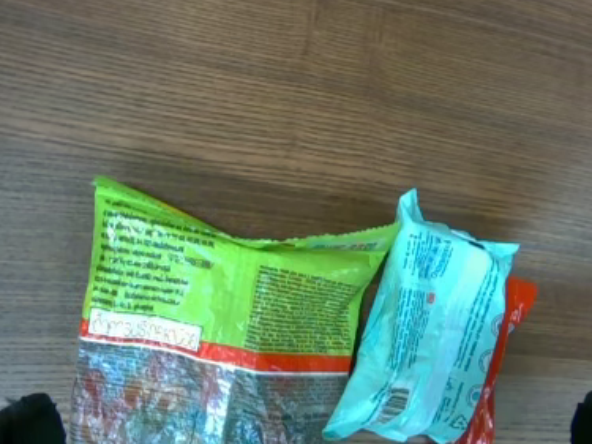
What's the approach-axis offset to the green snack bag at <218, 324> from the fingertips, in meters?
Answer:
About 0.119 m
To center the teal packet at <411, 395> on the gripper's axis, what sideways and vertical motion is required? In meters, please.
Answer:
Right by 0.044 m and down by 0.105 m
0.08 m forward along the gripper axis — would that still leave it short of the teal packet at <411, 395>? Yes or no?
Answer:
Yes
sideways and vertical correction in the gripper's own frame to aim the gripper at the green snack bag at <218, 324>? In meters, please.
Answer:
Left by 0.045 m and down by 0.063 m
